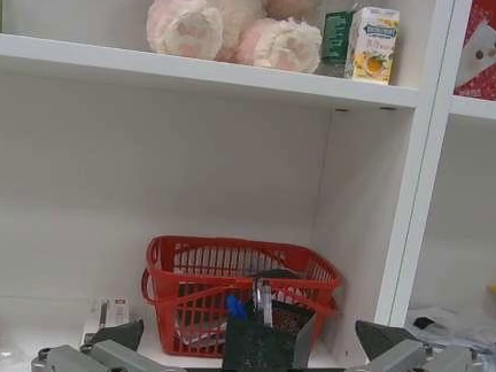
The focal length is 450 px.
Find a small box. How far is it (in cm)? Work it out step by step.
Location: (373, 36)
Edge pixels: (350, 41), (394, 48)
Apparent size = √((394 - 350)² + (48 - 41)²) = 45 px
Real size ≈ 4.6 cm
Depth = focal length · real size / apparent size = 450 · 4.6 / 45 = 46.0 cm
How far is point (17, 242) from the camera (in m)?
0.657
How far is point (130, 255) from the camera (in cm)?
68.6
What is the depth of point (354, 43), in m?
0.481
